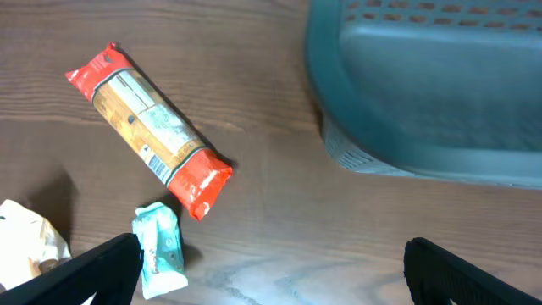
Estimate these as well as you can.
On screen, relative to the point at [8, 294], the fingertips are higher.
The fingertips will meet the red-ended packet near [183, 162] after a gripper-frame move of 12.1 centimetres left, 10.5 centimetres down and 26.1 centimetres forward.
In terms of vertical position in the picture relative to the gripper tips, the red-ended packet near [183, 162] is further up.
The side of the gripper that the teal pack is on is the left.
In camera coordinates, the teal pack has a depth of 35.6 centimetres.
